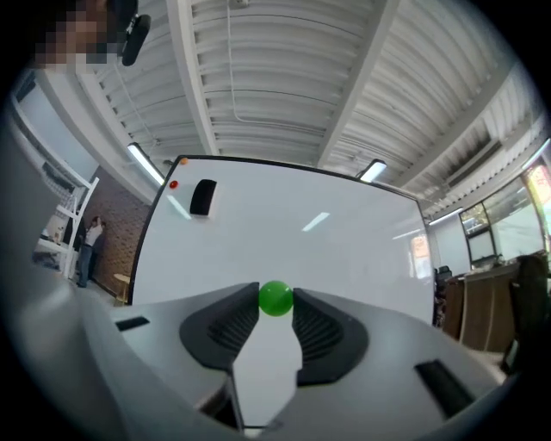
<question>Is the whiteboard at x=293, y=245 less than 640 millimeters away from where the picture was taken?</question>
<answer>yes</answer>
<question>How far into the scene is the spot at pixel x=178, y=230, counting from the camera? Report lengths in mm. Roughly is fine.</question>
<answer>310</answer>
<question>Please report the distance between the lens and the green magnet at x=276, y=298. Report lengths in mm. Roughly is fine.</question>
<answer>101</answer>
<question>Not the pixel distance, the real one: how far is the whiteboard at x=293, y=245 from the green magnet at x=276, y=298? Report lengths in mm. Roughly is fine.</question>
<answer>240</answer>
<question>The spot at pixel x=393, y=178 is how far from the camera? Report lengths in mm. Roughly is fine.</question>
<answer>1922</answer>
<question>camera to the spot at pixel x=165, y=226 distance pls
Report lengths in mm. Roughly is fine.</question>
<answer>309</answer>
